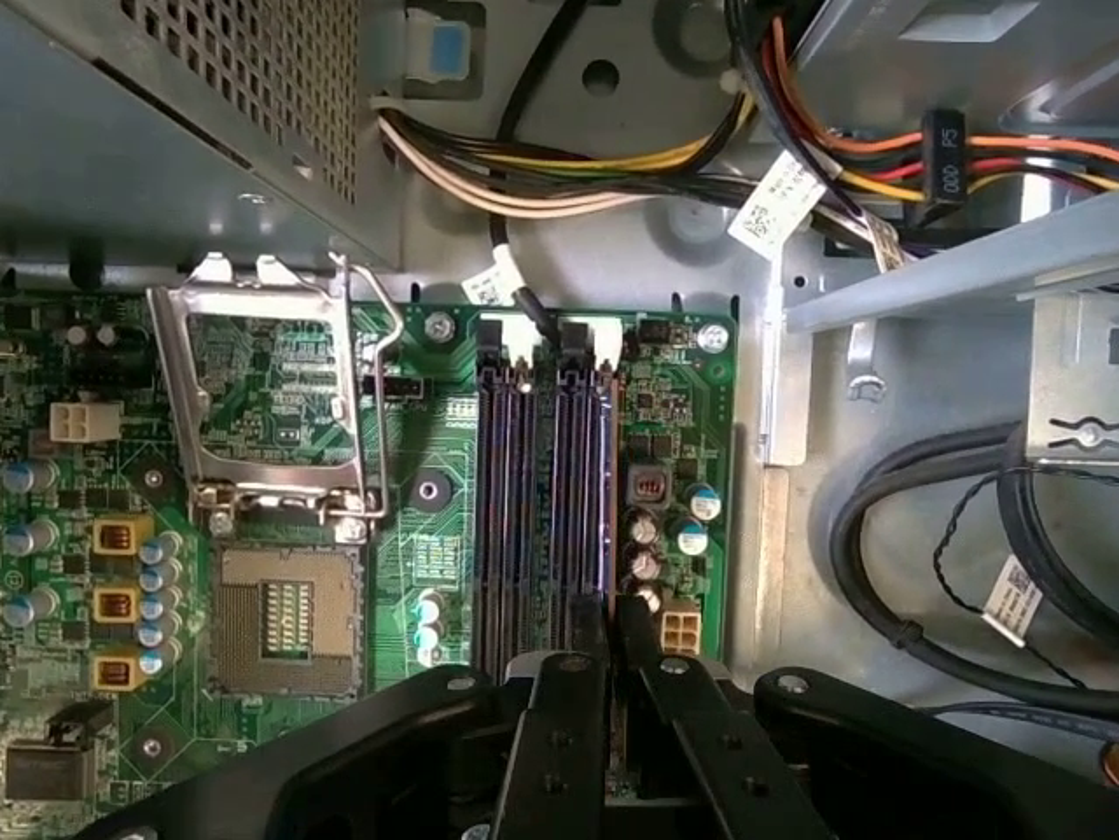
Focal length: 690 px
**Question:** Could you tell me the width of the empty processor socket @ (x=282, y=613)? (in centimetres) Roughly is fine.
**Answer:** 4 cm

**Question:** In this picture, how far from the camera is the empty processor socket @ (x=282, y=613)? (in centimetres) Roughly is fine.
**Answer:** 19 cm

